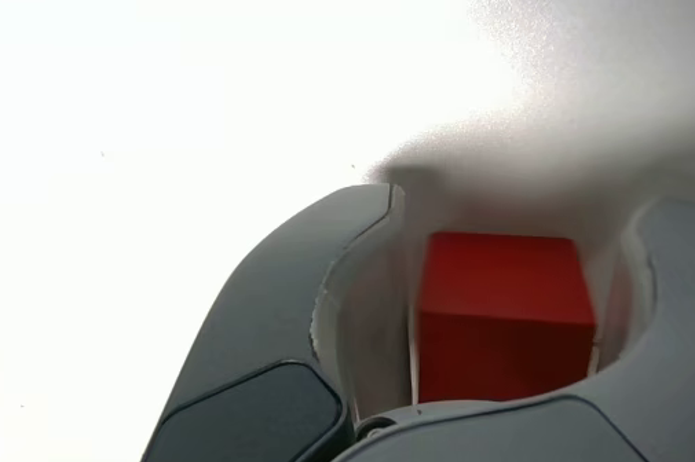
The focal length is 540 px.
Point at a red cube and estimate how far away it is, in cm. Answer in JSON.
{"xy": [505, 311], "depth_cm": 12.0}
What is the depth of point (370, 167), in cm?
15.1
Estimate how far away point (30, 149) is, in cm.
16.5
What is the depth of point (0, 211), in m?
0.178
